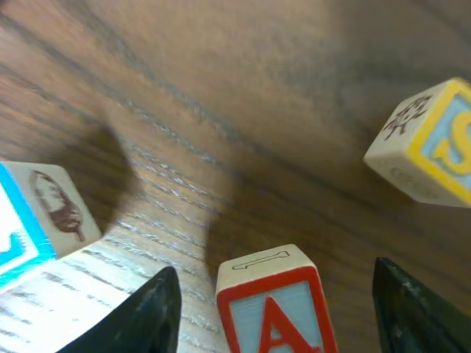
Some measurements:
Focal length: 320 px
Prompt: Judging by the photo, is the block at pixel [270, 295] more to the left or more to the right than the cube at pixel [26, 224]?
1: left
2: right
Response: 2: right

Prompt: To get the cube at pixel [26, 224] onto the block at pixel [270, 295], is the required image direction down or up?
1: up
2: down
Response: 2: down

